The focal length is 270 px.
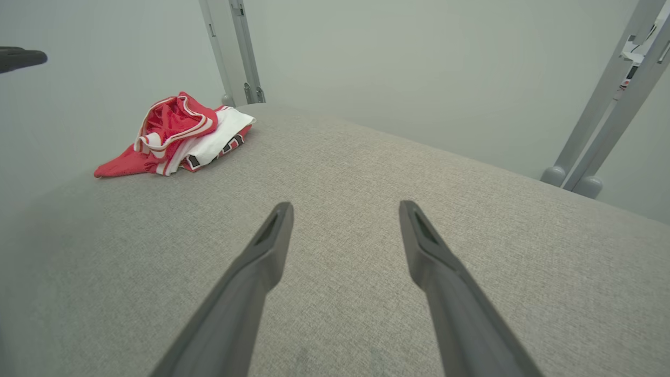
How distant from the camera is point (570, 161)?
55.1cm

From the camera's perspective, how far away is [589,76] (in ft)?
1.510

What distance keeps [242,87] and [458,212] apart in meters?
0.980

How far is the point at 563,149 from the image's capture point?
0.547 meters

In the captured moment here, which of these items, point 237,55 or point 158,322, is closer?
point 158,322

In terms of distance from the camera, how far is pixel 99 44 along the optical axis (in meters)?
0.601

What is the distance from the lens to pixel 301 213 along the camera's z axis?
0.285 meters

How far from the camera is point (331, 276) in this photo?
22.6cm

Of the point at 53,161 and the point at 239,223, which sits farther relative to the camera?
the point at 53,161

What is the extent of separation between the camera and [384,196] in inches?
11.90

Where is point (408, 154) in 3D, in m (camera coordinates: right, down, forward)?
(0.106, -0.048, 0.384)

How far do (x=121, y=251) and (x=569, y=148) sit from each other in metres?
0.773

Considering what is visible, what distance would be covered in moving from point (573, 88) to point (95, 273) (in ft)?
2.532

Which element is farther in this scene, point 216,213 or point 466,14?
point 466,14

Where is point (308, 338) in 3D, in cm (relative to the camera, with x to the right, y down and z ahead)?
(-1.9, 10.8, 19.0)

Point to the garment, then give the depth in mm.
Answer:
[174, 134], 355 mm

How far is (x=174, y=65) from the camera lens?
2.508 feet

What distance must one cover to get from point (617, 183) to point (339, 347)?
26.70 inches
